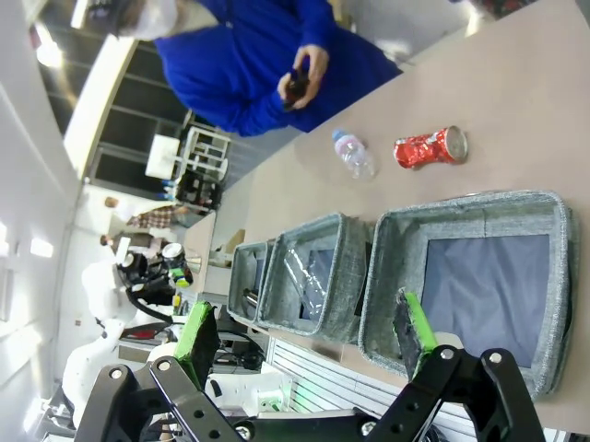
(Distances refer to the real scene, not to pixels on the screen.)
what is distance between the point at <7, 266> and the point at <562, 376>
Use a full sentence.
Taking depth into account, the point at <7, 266> and the point at <562, 376> are 373.6 centimeters apart.
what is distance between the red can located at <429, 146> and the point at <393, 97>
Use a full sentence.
Taking depth into account, the red can located at <429, 146> and the point at <393, 97> are 22.4 centimeters apart.
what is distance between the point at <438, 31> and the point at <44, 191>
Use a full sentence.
Taking depth into account, the point at <438, 31> and the point at <44, 191> are 420.2 centimeters apart.
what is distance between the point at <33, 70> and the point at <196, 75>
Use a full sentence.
Taking depth into account, the point at <33, 70> and the point at <196, 75> are 266.1 centimeters apart.
